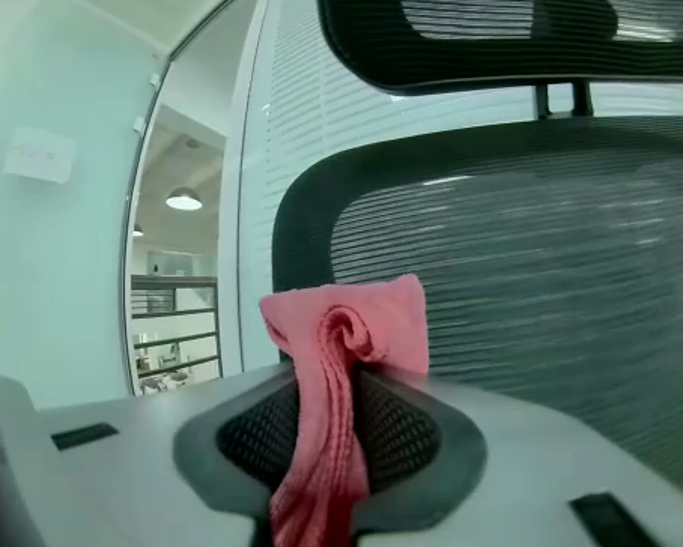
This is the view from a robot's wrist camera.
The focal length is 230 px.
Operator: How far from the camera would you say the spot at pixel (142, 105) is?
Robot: 762 millimetres.
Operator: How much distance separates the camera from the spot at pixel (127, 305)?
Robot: 784 millimetres.
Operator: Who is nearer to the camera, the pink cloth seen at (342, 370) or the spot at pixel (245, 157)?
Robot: The pink cloth seen at (342, 370).
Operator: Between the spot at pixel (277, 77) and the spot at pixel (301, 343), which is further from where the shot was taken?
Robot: The spot at pixel (277, 77).
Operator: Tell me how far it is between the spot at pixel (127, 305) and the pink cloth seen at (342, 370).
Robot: 1182 millimetres.
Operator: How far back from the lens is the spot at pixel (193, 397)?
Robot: 63 millimetres.
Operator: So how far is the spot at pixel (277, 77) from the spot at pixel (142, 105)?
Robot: 1143 millimetres.
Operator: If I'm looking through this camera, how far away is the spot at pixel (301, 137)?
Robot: 301 millimetres.
